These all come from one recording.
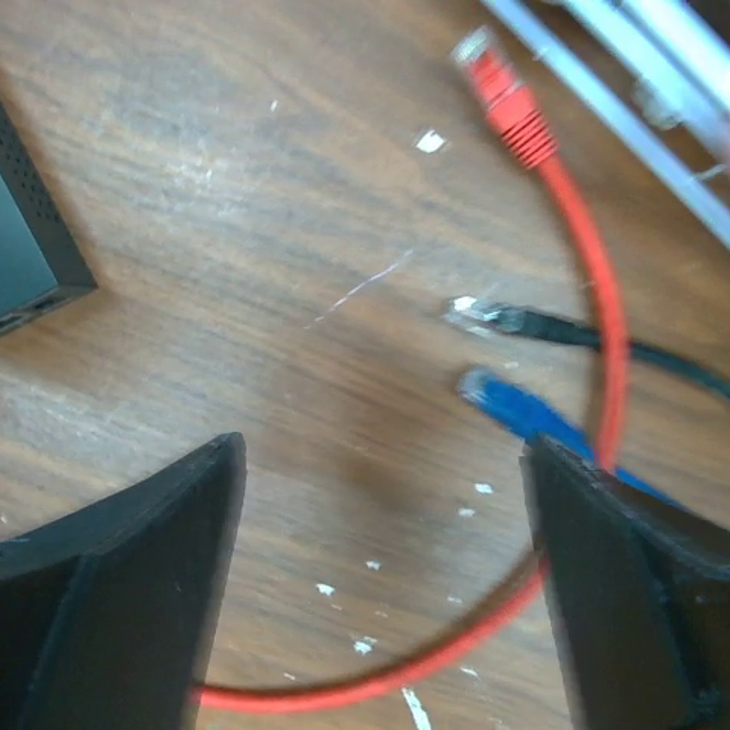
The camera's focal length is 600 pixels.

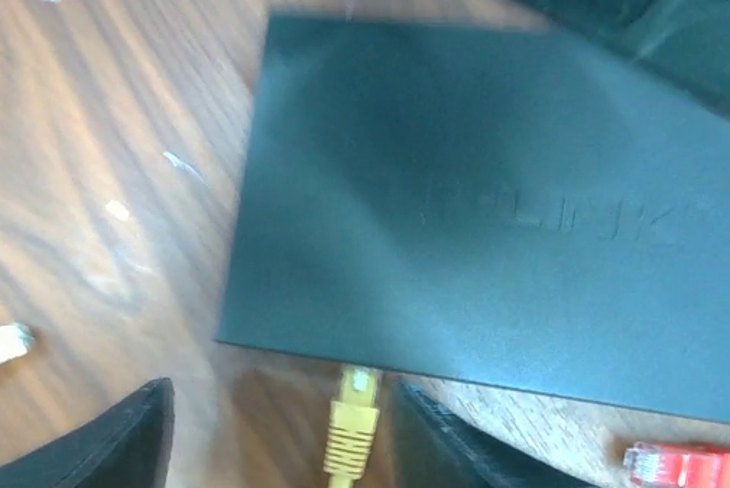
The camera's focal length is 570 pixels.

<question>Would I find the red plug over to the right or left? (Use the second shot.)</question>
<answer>right</answer>
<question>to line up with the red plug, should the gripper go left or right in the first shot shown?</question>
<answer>right</answer>
